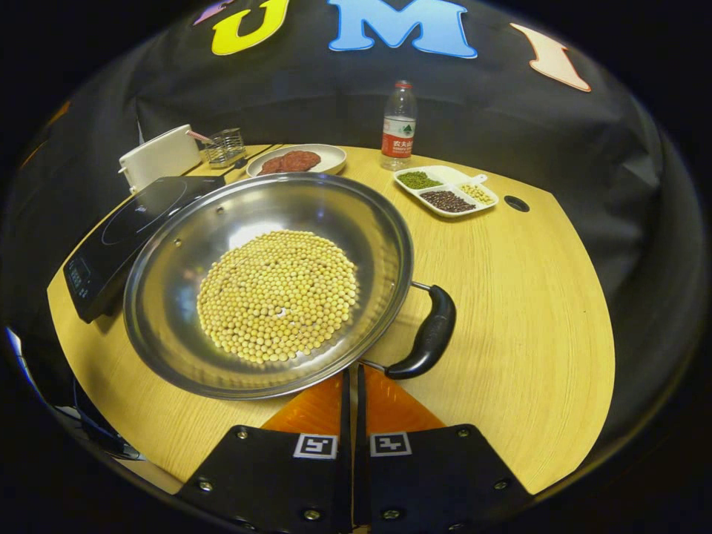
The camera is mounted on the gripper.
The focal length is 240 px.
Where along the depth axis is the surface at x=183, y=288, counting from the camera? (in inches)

8.0 inches

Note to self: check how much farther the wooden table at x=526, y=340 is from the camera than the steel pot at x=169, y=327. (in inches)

1.0 inches

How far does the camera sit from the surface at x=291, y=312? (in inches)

8.0 inches

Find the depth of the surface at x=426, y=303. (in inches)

8.9 inches

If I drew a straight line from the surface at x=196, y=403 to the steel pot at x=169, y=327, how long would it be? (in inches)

3.3 inches

